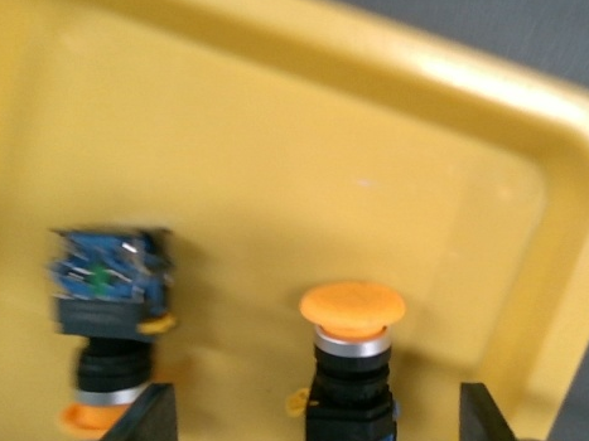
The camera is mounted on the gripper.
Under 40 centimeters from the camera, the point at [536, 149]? Yes
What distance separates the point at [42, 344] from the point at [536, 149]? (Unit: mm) Around 225 millimeters, point to point.
